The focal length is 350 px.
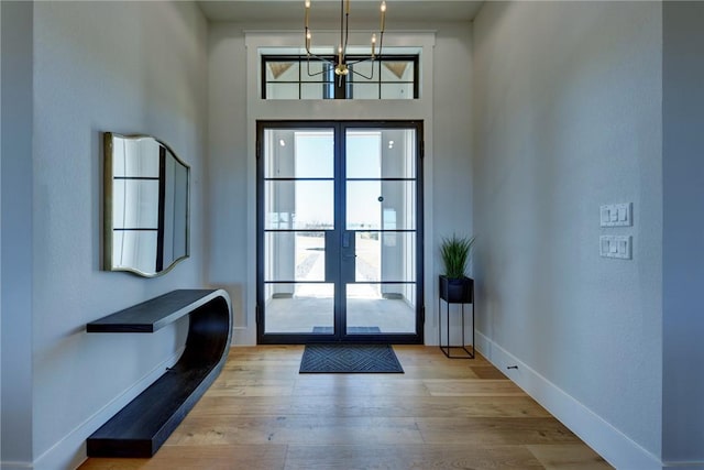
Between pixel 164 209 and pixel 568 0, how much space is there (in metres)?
3.20

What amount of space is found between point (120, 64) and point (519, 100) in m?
2.93

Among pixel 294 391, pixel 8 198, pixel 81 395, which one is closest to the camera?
pixel 8 198

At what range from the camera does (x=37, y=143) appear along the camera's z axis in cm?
165

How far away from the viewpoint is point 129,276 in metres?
2.33

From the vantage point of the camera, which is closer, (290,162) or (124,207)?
(124,207)

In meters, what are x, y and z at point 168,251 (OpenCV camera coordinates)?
(-1.48, 0.13, 2.82)

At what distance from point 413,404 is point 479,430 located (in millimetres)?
484

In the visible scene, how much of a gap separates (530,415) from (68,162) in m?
3.21

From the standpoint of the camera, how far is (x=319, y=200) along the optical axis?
3.86 m

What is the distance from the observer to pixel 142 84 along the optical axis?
100 inches

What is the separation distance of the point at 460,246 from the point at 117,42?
3.28 meters

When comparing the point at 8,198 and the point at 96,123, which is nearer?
the point at 8,198

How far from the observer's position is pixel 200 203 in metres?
3.63

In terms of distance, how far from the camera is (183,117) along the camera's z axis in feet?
10.5

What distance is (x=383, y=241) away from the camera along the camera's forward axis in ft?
12.7

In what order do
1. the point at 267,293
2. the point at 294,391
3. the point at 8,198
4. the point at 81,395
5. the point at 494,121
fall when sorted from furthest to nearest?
the point at 267,293
the point at 494,121
the point at 294,391
the point at 81,395
the point at 8,198

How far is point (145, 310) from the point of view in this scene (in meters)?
2.23

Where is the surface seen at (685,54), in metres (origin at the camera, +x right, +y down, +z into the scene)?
(1.53, -0.83, 1.60)

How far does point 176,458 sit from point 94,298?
39.9 inches

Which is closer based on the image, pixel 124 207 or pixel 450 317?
pixel 124 207

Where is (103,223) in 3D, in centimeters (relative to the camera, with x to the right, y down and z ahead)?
(-148, -7, 209)

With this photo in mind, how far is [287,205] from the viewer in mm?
3857
